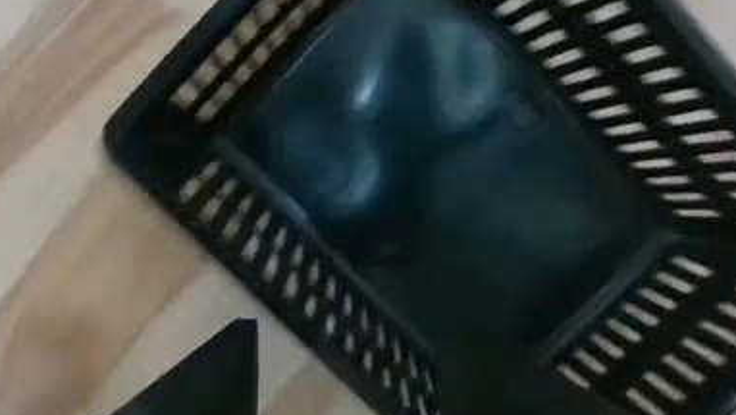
Query: Give an estimate of the distance between the spot at (679, 356) and the spot at (334, 182).
a: 0.069 m b: 0.185 m c: 0.042 m d: 0.113 m
Result: d
Query: depth of the spot at (39, 6)
a: 0.190 m b: 0.019 m c: 0.041 m d: 0.088 m
Result: a
Query: Does the spot at (679, 356) sit beyond the 0.3 m mark from the camera?
a: Yes b: No
Result: b
Query: What's the distance from my viewpoint to the spot at (623, 390)?
a: 0.195 m b: 0.339 m
Result: a
Query: Is the gap between the camera and the spot at (4, 346) smaller than 0.1 m?
a: Yes b: No
Result: b
